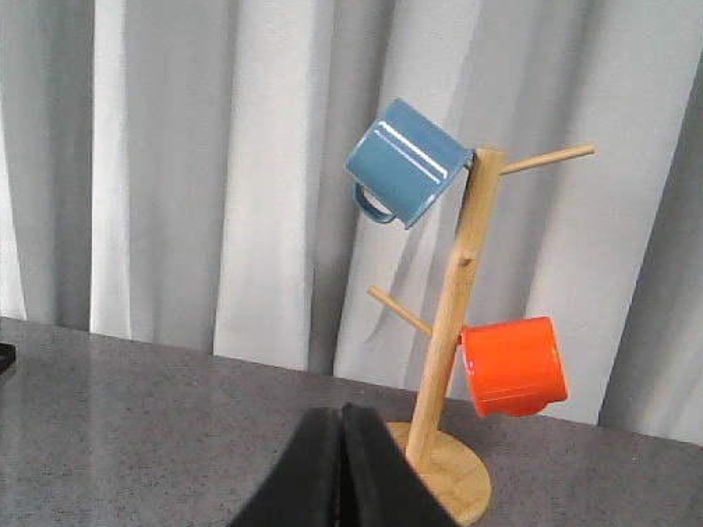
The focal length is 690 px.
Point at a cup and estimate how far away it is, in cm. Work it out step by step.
Position in the image: (405, 161)
Opposite edges: (363, 138), (437, 197)
Size in pixels = √((437 − 363)² + (197 − 138)²) = 95 px
Real size ≈ 6.6 cm
Distance from the camera = focal length × real size / size in pixels = 690 × 6.6 / 95 = 47.9 cm
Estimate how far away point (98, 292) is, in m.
0.733
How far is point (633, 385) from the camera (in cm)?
71.0
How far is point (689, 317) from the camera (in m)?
0.658
